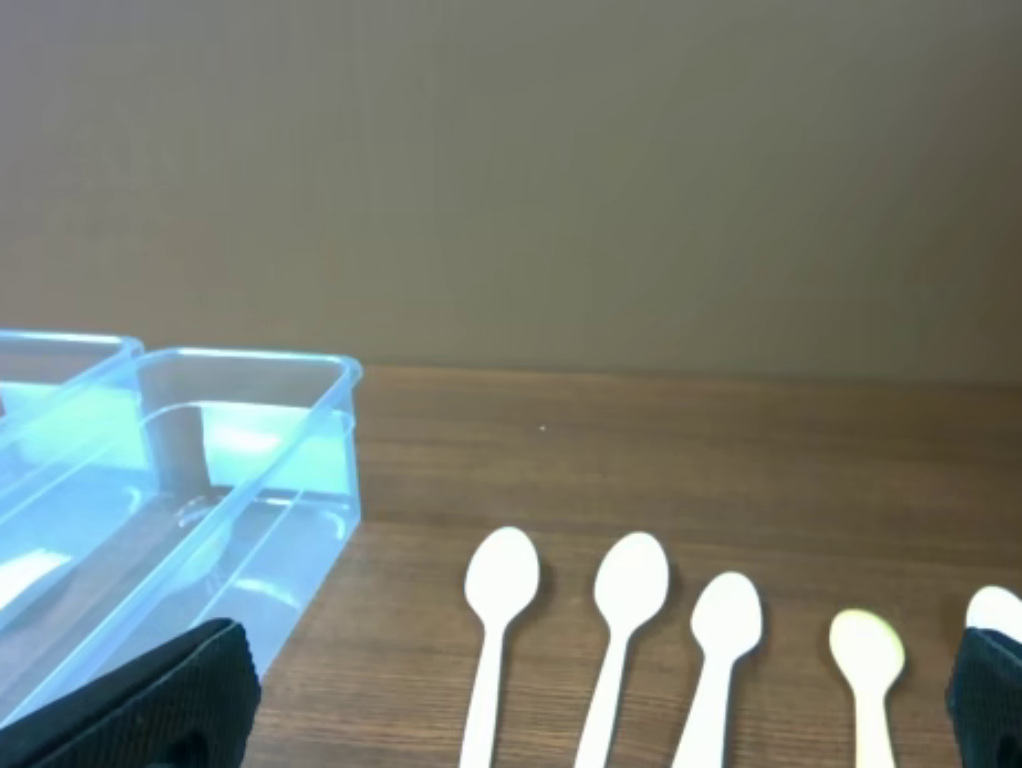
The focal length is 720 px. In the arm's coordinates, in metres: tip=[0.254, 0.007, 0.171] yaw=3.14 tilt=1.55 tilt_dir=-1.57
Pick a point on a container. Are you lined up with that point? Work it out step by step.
Container: at (45, 567)
Going straight down, the gripper lands: below the picture
Error right in the picture ≈ -0.290 m
Error up in the picture ≈ 0.225 m
Picture right, in the arm's axes = (cos(yaw), sin(yaw)) = (cos(3.14), sin(3.14)) = (-1.000, 0.002)
Picture up, in the arm's axes = (-sin(yaw), cos(yaw)) = (-0.002, -1.000)
Move = error right * picture right + error up * picture up = -0.290 * (-1.000, 0.002) + 0.225 * (-0.002, -1.000) = (0.290, -0.226) m
Goal = tip + move = (0.254, 0.007) + (0.290, -0.226) = (0.544, -0.219) m
Distance to move = sqrt(0.290^2 + (-0.226)^2) = 0.368 m
Lined up (within 0.02 m)? 0.368 >= 0.02, so no
